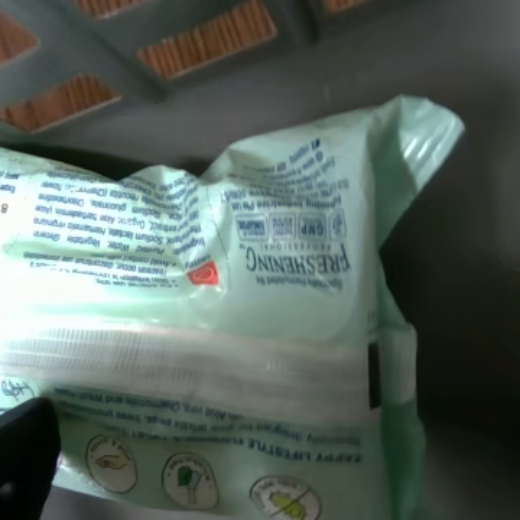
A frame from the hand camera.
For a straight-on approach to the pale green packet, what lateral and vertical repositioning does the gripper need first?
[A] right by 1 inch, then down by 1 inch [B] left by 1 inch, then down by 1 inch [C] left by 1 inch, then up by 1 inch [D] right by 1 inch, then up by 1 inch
C
